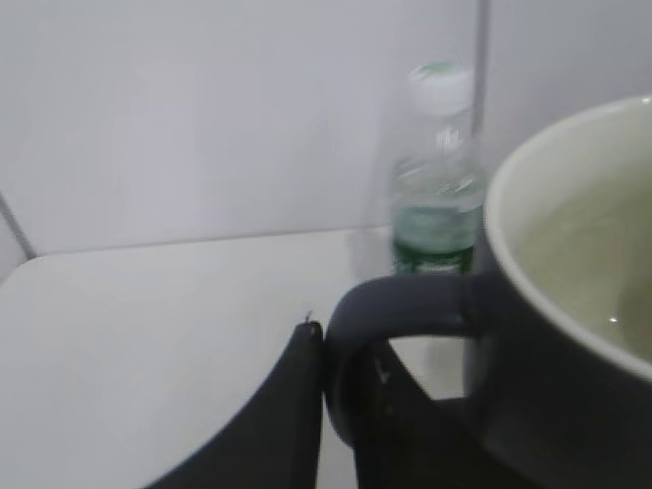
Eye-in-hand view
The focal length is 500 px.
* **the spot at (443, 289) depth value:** 9.5 centimeters
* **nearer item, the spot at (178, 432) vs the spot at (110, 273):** the spot at (178, 432)
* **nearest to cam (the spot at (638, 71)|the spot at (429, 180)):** the spot at (429, 180)
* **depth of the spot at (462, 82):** 24.6 centimeters
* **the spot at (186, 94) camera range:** 36.8 centimeters
